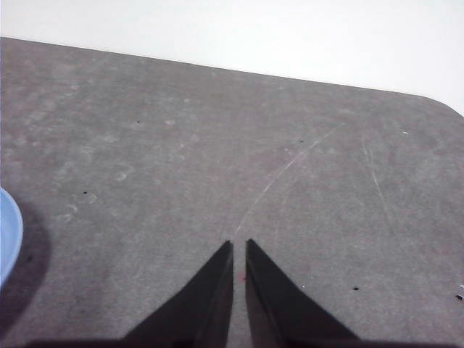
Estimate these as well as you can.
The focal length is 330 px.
Which way should I jog the tool to line it up with the plate at (9, 235), left or right?

left

How far is the plate at (9, 235) in front of your fingers, counting only the gripper's forward direction? Report lengths in m. Just the number.

0.098

